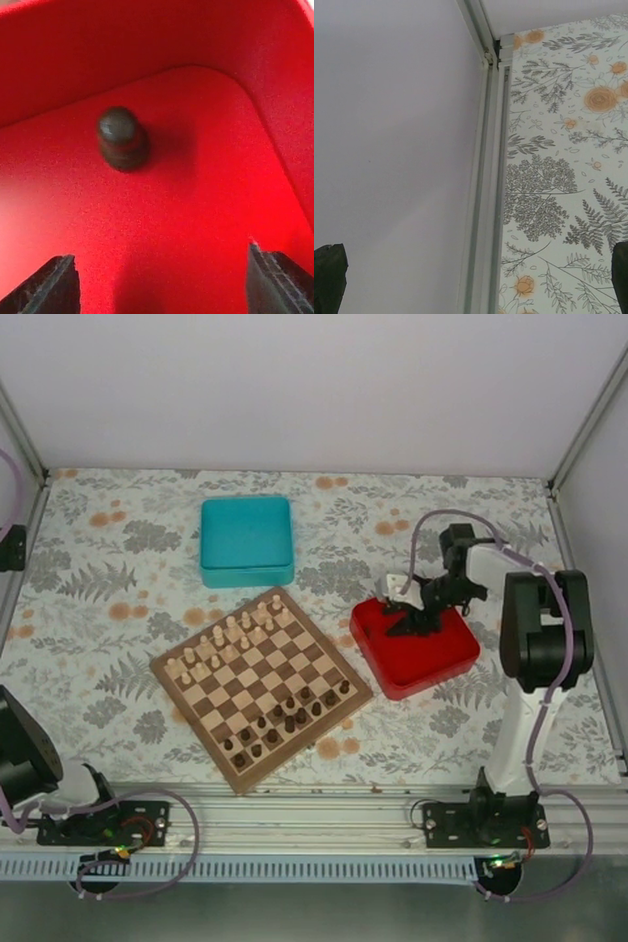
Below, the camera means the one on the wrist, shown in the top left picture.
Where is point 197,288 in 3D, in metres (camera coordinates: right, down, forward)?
(0.012, 0.038, 0.115)

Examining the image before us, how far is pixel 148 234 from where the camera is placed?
0.119 m

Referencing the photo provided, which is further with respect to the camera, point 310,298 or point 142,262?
point 142,262

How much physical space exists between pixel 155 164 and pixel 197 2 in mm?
51

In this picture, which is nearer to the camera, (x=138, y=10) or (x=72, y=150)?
(x=138, y=10)

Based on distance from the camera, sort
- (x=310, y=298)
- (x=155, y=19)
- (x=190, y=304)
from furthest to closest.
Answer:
(x=190, y=304)
(x=155, y=19)
(x=310, y=298)

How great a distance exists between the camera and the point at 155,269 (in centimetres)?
11.7

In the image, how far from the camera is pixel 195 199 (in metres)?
0.121

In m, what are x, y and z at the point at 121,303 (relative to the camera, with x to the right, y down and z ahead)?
(-0.010, 0.042, 0.115)

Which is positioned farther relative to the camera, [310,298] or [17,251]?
[17,251]

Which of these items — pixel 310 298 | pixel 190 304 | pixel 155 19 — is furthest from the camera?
pixel 190 304

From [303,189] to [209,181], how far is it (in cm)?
2.7

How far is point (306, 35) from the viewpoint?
0.075m

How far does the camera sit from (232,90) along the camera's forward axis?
0.128m

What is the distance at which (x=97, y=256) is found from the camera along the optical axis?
0.386 ft

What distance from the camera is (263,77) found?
10.8cm

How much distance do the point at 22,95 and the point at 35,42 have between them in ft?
0.088

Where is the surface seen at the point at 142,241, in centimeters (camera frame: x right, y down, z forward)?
(-0.4, 2.5, 11.8)

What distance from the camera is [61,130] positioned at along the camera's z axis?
0.126 m

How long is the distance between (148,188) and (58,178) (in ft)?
0.092

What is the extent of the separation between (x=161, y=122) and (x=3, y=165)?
52 mm

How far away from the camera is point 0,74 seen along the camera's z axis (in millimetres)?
93
